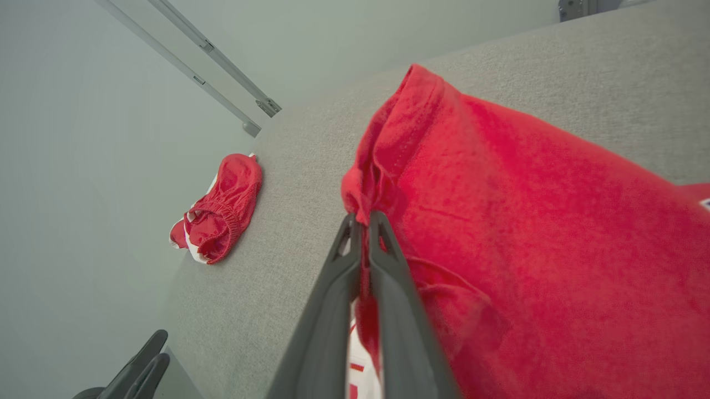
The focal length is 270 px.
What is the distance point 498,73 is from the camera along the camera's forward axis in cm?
29.6

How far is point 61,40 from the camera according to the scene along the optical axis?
0.65 meters

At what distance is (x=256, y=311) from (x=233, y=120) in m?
0.93

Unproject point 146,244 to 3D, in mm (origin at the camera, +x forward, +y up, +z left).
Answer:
(845, -141, 654)

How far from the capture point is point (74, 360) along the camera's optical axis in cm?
67.6

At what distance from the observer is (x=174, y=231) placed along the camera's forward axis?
50.4 cm

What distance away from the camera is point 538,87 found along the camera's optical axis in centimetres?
25.7

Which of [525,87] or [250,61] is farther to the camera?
[250,61]

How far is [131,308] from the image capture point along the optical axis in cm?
80.0

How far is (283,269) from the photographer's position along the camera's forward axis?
0.31m

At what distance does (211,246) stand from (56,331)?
0.67 metres

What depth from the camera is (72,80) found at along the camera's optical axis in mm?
681

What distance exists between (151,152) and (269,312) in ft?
2.69

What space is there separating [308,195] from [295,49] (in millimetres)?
655

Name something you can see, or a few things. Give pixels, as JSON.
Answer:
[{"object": "red cloth", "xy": [527, 221]}]

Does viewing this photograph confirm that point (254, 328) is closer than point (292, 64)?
Yes

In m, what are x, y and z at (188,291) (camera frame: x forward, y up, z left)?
(0.416, -0.143, 0.256)

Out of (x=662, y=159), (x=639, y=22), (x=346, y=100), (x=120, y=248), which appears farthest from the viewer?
(x=120, y=248)
